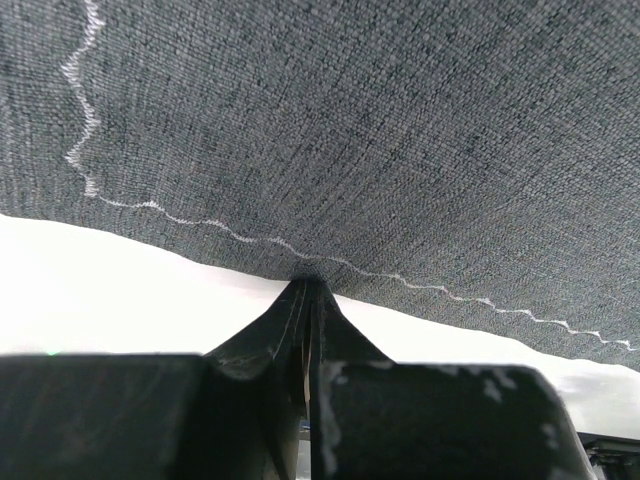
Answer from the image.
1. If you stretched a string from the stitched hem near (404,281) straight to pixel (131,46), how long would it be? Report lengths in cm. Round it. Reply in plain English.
Straight line: 11cm.
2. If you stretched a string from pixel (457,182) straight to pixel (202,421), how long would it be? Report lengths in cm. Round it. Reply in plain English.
Straight line: 9cm.
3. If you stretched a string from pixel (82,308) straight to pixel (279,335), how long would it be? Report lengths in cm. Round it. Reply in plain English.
Straight line: 12cm.
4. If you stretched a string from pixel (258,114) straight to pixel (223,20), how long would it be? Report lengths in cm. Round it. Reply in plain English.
Straight line: 2cm.
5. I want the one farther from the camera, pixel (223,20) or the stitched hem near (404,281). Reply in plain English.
The stitched hem near (404,281) is the farther one.
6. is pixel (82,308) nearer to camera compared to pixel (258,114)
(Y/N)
N
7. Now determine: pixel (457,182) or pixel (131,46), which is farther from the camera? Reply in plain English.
It would be pixel (457,182).
